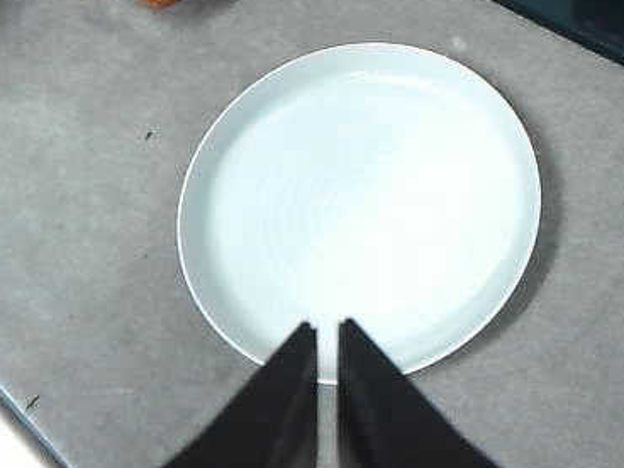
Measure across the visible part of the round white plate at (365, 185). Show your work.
True size ≈ 18.3 cm
Edge pixels: (179, 237), (538, 184)
Size in the image = √((538 - 179)² + (237 - 184)²) = 363 px
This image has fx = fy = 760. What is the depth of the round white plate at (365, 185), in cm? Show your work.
Distance from the camera = focal length · true size / size in the image = 760 · 18.3 / 363 = 38.3 cm
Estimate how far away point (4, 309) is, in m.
0.426
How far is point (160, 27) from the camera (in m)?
0.492
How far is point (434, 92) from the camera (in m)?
0.412
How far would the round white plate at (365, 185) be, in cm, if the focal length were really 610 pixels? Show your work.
Distance from the camera = focal length · true size / size in the image = 610 · 18.3 / 363 = 30.8 cm
